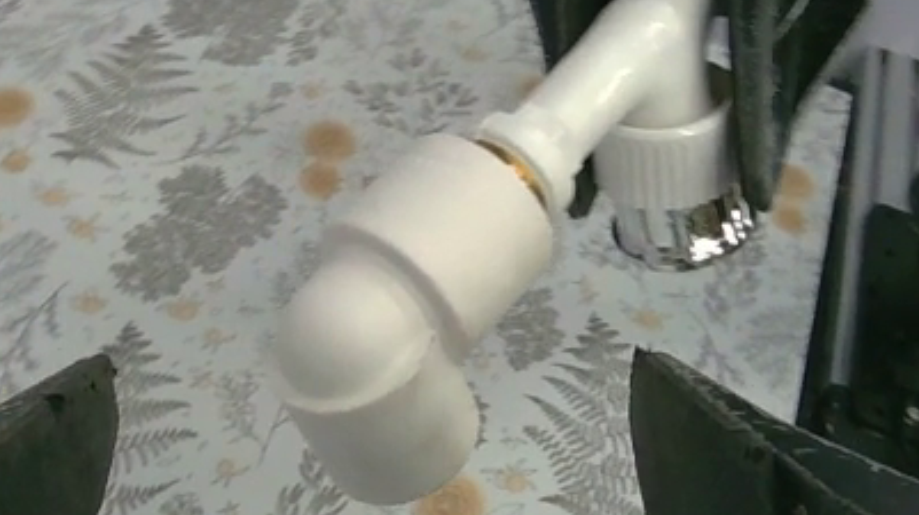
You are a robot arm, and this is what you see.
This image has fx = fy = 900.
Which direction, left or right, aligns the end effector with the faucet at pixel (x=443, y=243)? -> Right.
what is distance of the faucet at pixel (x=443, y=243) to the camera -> 6.3 inches.
